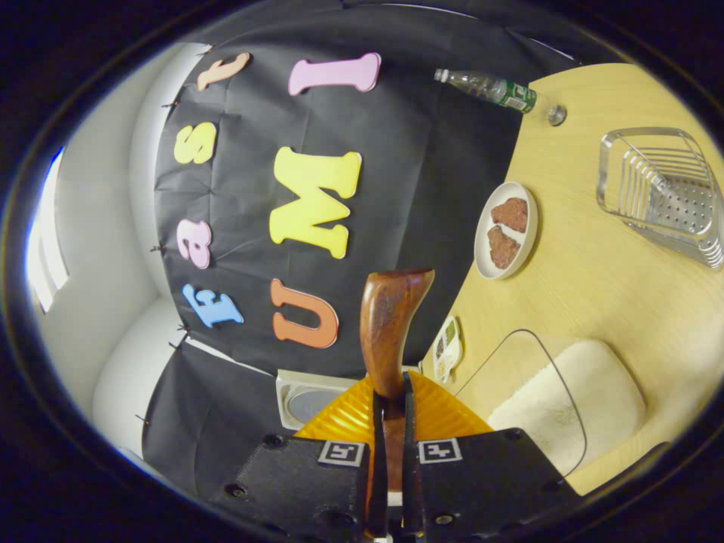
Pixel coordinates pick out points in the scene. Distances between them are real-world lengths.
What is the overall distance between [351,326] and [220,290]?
1.963ft

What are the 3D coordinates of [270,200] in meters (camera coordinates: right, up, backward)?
(-0.321, 0.276, -0.759)

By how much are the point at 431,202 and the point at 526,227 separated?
0.332 metres

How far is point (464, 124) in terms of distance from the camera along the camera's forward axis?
48.6 cm

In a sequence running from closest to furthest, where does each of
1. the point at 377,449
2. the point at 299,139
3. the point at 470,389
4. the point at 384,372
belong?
the point at 377,449 → the point at 384,372 → the point at 470,389 → the point at 299,139

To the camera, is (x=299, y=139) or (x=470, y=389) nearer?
(x=470, y=389)

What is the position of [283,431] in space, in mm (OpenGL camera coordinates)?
(-434, -911, -921)

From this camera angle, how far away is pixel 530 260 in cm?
33.7

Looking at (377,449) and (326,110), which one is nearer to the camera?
(377,449)

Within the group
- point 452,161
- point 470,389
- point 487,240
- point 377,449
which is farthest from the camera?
point 452,161

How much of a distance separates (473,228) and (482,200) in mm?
97

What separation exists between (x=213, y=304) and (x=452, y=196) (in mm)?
1075

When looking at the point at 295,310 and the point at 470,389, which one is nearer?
the point at 470,389

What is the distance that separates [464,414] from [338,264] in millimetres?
732

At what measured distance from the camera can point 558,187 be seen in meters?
0.267

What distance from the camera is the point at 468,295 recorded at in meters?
0.595

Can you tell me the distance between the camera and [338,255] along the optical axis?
78.2 centimetres

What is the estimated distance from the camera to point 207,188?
0.779 metres

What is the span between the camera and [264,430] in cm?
90.4

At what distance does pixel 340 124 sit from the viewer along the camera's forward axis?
574mm

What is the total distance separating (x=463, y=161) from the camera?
54.4 centimetres

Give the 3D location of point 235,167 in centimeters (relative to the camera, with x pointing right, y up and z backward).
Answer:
(-47.7, 43.2, -72.2)

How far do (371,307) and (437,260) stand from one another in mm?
654
